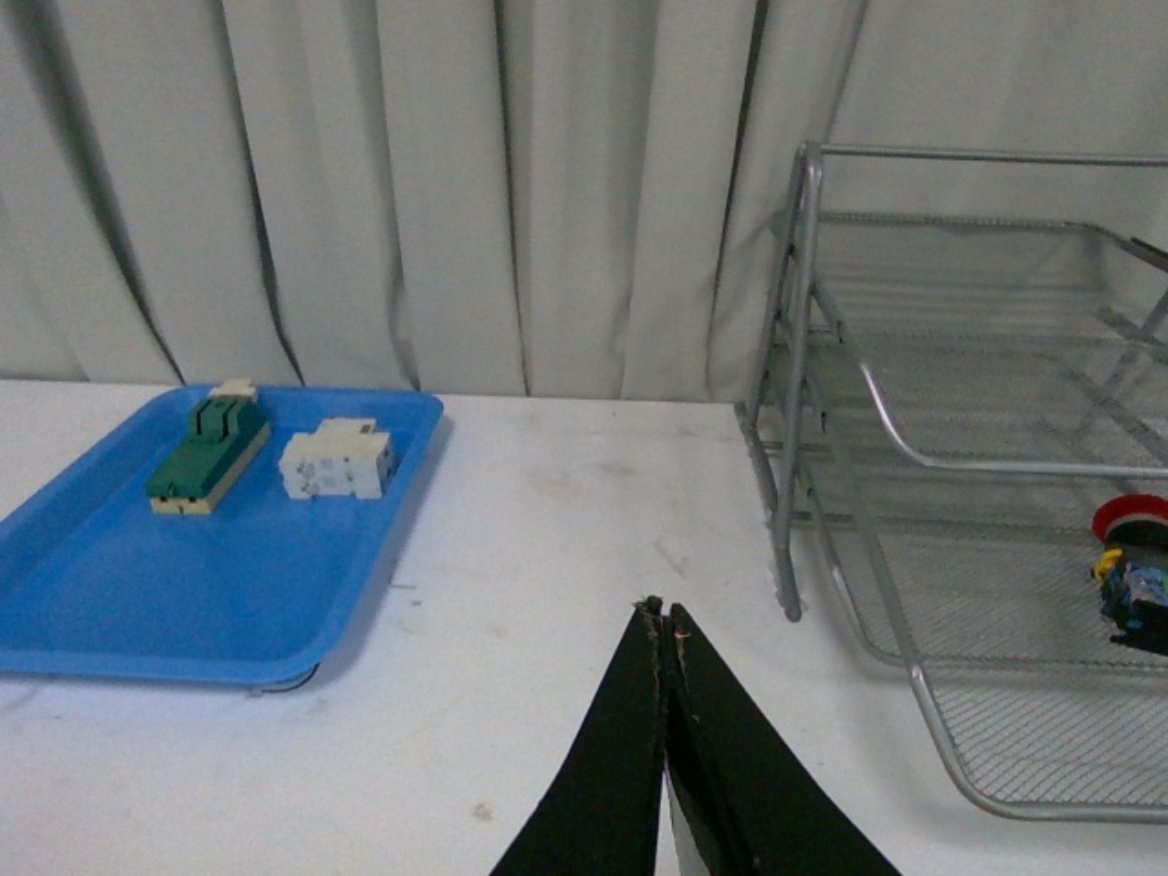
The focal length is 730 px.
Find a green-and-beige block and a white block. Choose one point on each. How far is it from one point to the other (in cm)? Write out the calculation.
Green-and-beige block: pixel (207, 451), depth: about 57.1 cm
White block: pixel (333, 462), depth: about 55.4 cm
Offset in the image plane: about 10.6 cm
Depth offset = 57.1 - 55.4 = 1.7 cm
Straight-line distance = sqrt(offset in the image plane^2 + depth offset^2) = sqrt(10.6^2 + 1.7^2) = 10.7 cm
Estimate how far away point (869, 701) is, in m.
0.410
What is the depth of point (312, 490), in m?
0.568
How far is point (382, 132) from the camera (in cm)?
56.5
